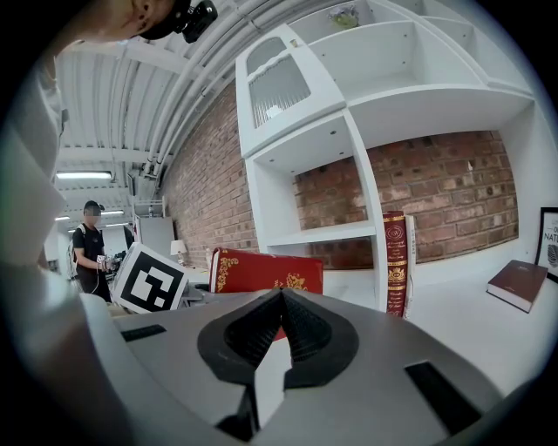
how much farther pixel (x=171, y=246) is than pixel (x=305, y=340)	50 inches.
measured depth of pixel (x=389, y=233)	9 inches.
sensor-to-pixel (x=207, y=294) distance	6 inches.
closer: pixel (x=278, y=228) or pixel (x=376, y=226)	Pixel (x=376, y=226).
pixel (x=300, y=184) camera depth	24 inches.
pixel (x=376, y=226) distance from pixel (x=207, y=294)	11 inches.
